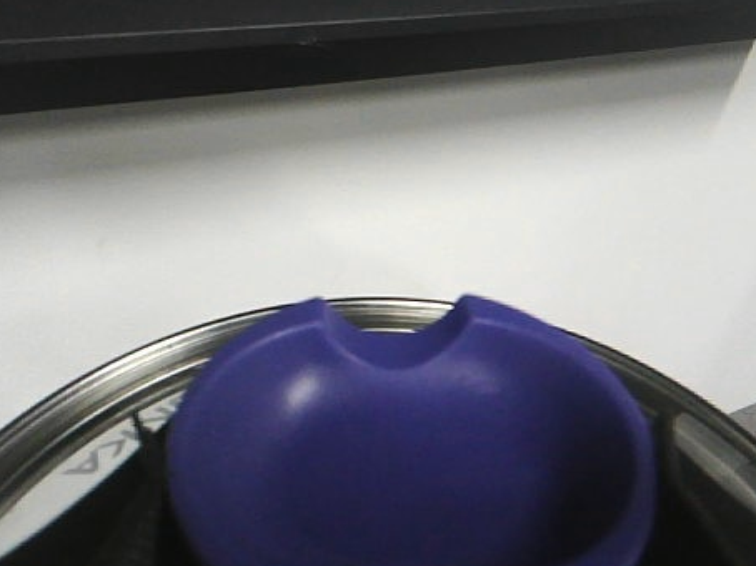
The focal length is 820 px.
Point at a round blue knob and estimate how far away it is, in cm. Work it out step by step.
Position in the image: (432, 496)
Edge pixels: (171, 488), (653, 477)
Apparent size = √((653 - 171)² + (488 - 477)²) = 482 px
Real size ≈ 6.0 cm
Depth = focal length · real size / apparent size = 820 · 6.0 / 482 = 10.2 cm
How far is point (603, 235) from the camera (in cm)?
47.3
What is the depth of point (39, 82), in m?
0.233
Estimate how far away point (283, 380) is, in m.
0.119
